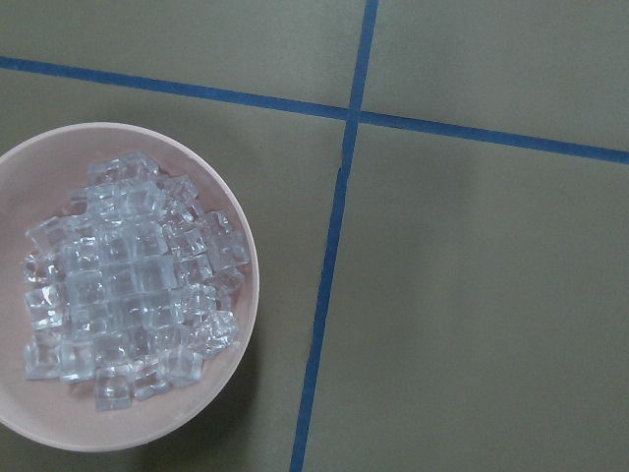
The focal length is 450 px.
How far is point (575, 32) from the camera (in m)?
0.38
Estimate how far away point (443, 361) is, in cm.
36.9
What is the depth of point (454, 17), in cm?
38.3
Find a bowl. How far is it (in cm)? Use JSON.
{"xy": [51, 412], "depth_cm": 30.0}
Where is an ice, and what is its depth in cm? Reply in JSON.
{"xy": [112, 390], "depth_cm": 31.8}
